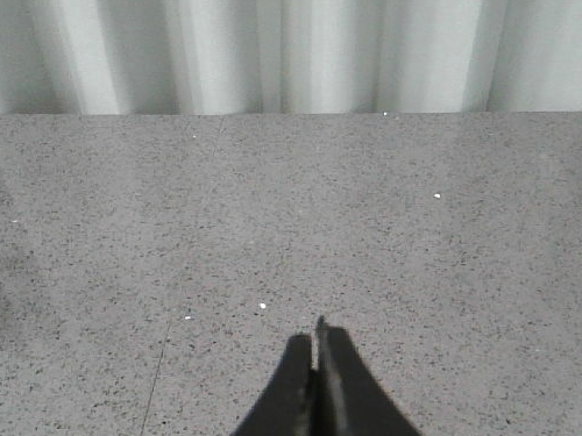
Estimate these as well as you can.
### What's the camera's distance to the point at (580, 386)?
roughly 35.7 cm

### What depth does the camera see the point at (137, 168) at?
roughly 56.7 cm

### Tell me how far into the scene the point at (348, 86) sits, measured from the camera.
roughly 65.0 cm

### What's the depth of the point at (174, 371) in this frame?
roughly 37.2 cm

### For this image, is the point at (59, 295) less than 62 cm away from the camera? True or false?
true

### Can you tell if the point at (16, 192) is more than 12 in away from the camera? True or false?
true

